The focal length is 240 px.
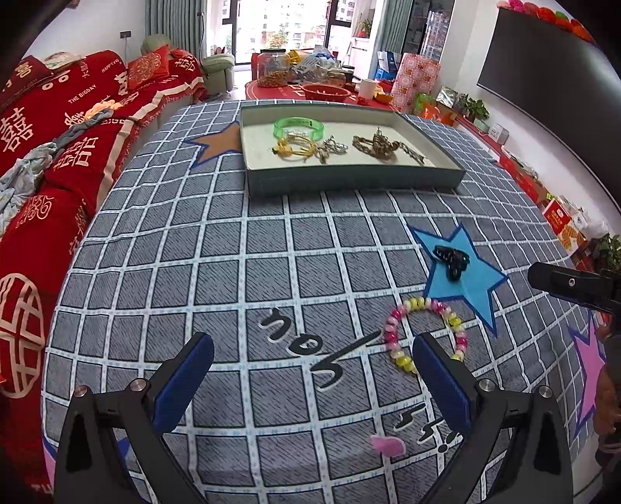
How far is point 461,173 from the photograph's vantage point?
0.27 m

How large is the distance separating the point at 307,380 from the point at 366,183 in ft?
0.67

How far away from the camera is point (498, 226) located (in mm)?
257

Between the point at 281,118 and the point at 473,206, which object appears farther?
the point at 281,118

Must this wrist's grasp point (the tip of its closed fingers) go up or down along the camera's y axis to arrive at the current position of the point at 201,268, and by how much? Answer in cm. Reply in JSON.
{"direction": "up", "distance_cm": 3.2}

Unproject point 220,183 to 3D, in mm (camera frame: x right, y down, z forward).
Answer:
(-102, -91, 239)

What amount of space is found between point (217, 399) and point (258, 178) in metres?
0.18

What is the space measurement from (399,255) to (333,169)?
0.339ft

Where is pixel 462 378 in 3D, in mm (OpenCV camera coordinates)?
(55, 41, 68)

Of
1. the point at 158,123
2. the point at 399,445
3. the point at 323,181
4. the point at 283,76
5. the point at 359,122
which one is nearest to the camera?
the point at 399,445

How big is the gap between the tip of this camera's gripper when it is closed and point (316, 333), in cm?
2.8

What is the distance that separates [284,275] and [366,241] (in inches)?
3.16

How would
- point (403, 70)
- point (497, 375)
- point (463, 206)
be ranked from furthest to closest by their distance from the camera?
point (403, 70) > point (463, 206) > point (497, 375)

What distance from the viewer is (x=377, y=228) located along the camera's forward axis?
0.22m

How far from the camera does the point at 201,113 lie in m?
0.38

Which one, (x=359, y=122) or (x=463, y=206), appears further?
(x=359, y=122)

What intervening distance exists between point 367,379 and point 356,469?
0.202ft

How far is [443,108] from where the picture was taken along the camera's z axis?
5.642 ft

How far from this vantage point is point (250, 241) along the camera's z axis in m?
0.20

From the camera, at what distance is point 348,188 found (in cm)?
24.7

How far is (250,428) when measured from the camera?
11.5 centimetres

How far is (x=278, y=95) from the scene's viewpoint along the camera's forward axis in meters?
0.82

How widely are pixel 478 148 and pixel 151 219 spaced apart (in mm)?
678

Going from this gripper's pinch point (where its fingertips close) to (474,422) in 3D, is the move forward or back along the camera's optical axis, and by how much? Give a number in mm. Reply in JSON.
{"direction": "back", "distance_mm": 82}

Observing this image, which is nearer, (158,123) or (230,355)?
(230,355)

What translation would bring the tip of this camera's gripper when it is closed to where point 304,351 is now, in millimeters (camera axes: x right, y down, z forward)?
(-6, 21, 17)

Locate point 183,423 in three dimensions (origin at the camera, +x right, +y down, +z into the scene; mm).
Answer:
(-81, 98, 109)
